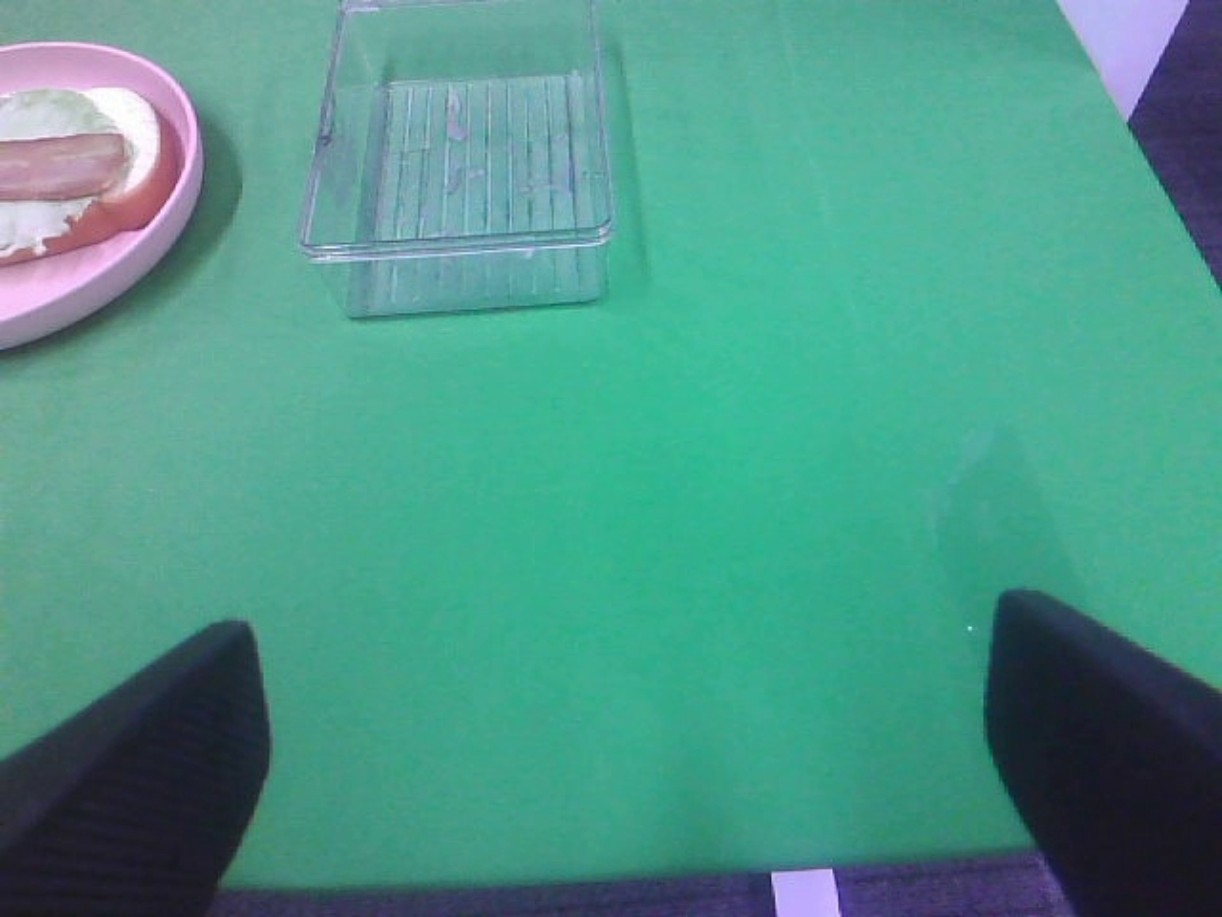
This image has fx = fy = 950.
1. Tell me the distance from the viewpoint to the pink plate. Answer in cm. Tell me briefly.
Seen from the camera, the pink plate lies at a depth of 43.6 cm.
